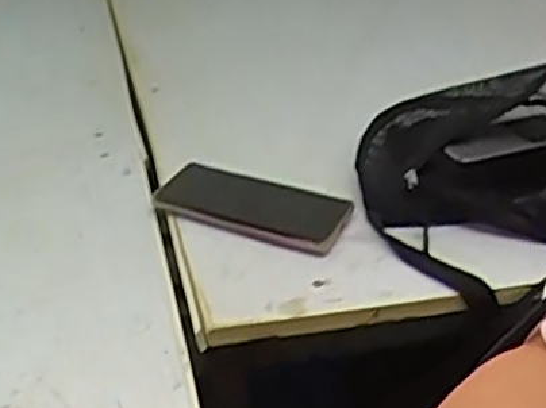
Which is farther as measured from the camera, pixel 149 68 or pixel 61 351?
pixel 149 68

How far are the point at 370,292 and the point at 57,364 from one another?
0.760ft

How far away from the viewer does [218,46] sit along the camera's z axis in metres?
1.026

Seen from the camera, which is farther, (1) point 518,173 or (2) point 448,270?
(1) point 518,173

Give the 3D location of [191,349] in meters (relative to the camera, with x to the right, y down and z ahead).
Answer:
(-0.058, 0.103, 0.568)

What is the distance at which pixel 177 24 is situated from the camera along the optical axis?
0.959 meters

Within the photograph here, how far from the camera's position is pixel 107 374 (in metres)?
0.526

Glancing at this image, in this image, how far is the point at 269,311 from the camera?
587mm

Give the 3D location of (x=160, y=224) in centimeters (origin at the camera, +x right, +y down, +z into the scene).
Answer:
(-9.3, 1.7, 66.5)

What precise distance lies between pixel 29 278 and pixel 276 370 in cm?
20.3

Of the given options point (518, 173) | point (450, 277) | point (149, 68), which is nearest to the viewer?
point (450, 277)

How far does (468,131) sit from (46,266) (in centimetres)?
37.9

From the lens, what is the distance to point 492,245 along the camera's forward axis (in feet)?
2.152

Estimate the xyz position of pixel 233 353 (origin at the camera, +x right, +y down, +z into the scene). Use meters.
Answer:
(-0.029, 0.110, 0.591)

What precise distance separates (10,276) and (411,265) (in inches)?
12.25

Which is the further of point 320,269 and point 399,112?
point 399,112

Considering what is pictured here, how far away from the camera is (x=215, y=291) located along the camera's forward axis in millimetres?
605

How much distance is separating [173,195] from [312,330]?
17.5 centimetres

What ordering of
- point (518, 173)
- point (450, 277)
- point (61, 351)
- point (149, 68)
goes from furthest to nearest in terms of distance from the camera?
point (149, 68), point (518, 173), point (450, 277), point (61, 351)

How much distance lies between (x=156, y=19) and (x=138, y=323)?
0.459 metres

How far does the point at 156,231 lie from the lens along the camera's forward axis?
2.250 feet

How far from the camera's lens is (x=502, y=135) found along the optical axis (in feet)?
2.354

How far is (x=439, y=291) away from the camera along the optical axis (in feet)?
1.994
